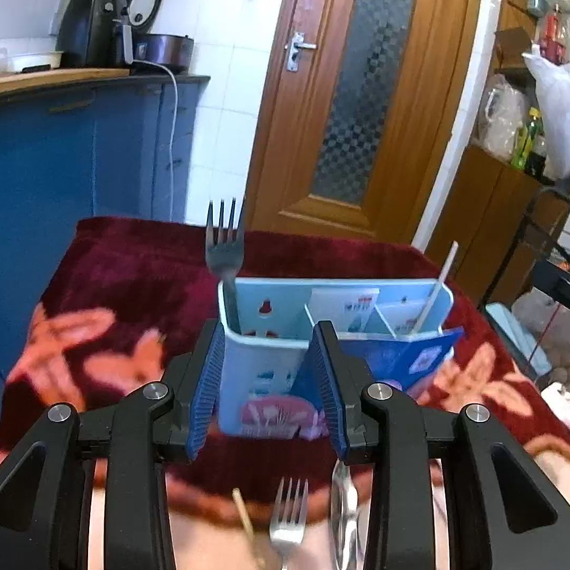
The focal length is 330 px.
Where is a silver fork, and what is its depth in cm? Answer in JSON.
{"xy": [224, 248], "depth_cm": 20.9}
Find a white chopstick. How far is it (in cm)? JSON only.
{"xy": [451, 257], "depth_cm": 25.9}
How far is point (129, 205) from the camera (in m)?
1.022
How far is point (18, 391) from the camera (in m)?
0.201
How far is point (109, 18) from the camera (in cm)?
77.3
